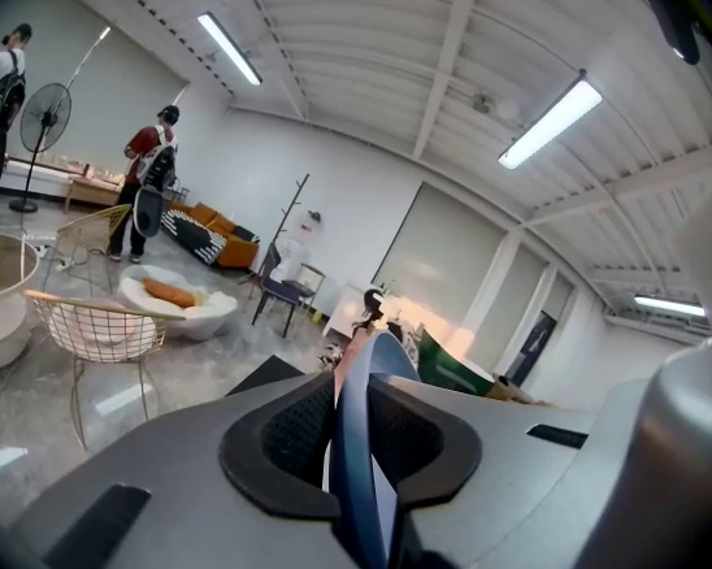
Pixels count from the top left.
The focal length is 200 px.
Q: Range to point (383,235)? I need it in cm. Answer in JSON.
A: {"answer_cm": 280.2}
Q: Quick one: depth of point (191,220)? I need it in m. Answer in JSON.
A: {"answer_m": 2.438}
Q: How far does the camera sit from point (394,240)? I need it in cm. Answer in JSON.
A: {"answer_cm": 282.9}
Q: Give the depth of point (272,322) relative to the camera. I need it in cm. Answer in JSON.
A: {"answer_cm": 202.6}
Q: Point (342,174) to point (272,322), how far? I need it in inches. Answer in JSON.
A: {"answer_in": 91.2}
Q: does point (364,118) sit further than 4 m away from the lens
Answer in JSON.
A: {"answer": false}
